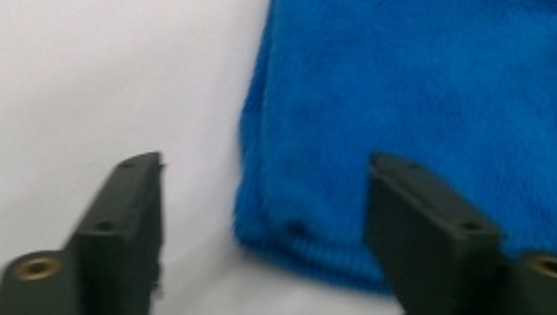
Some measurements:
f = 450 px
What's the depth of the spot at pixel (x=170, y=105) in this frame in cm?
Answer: The depth is 16.4 cm.
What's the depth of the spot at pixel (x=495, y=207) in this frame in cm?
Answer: The depth is 15.3 cm.
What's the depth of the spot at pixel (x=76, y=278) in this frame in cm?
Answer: The depth is 6.2 cm.
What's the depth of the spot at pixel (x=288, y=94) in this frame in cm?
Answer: The depth is 16.3 cm.
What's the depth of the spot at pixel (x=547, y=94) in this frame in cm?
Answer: The depth is 19.3 cm.
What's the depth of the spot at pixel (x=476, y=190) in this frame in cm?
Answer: The depth is 15.6 cm.
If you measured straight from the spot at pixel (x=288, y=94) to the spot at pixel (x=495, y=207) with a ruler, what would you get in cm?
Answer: About 7.6 cm.
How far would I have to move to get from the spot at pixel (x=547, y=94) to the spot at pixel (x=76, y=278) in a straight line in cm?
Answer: That's roughly 19.2 cm.
